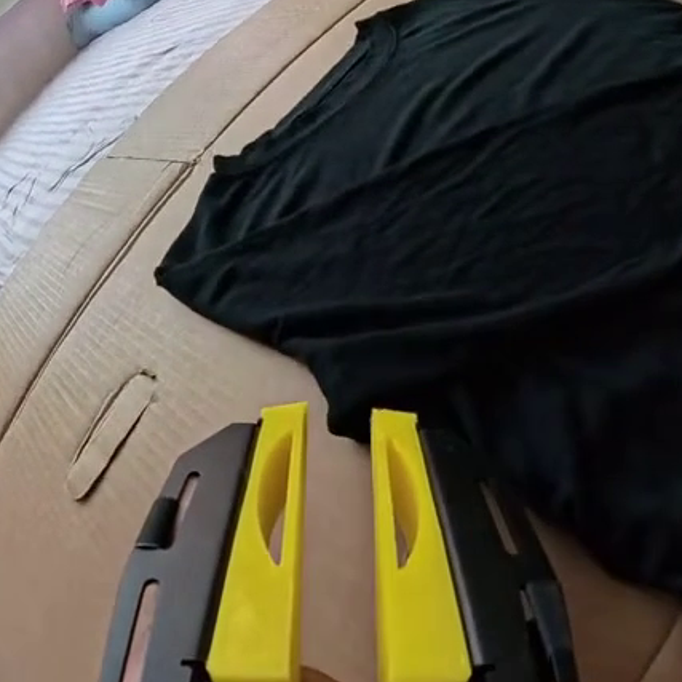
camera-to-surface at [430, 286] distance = 10.9 inches.
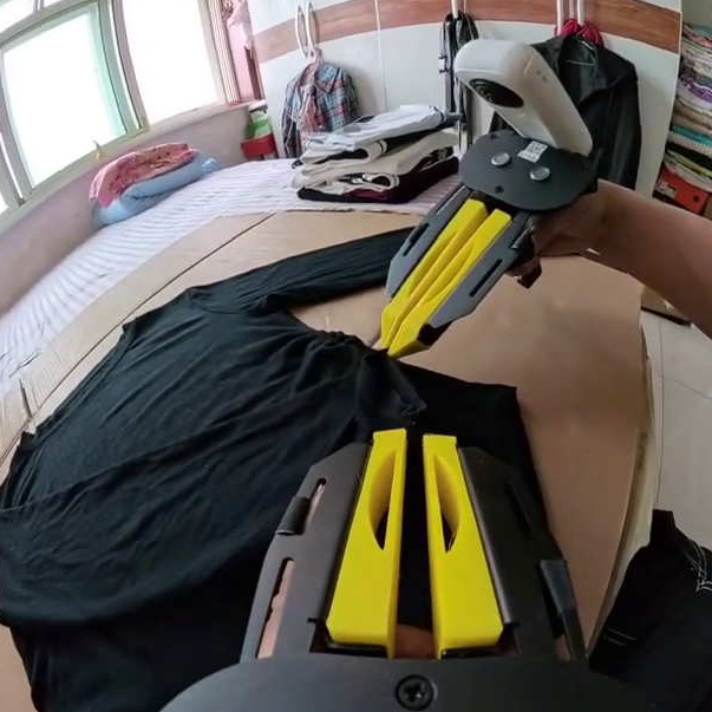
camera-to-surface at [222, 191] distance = 59.5 inches.
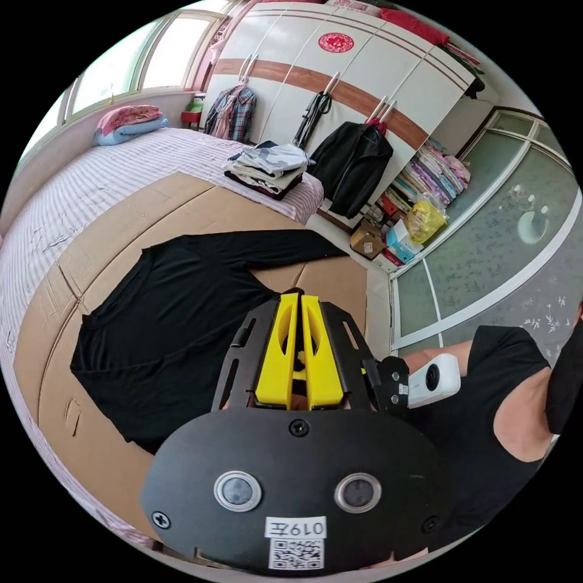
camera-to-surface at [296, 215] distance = 33.5 inches.
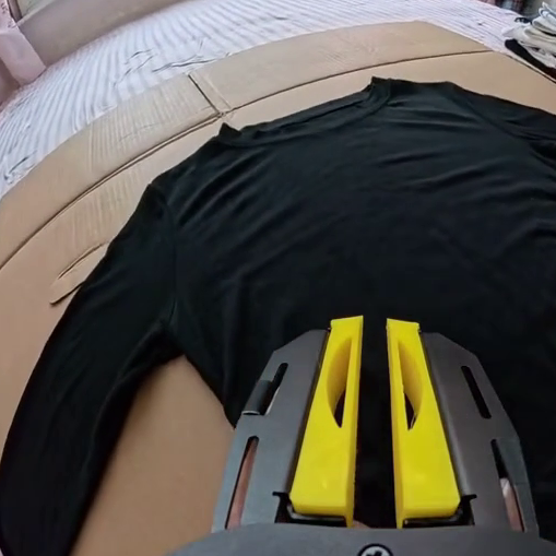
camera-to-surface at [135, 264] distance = 14.7 inches.
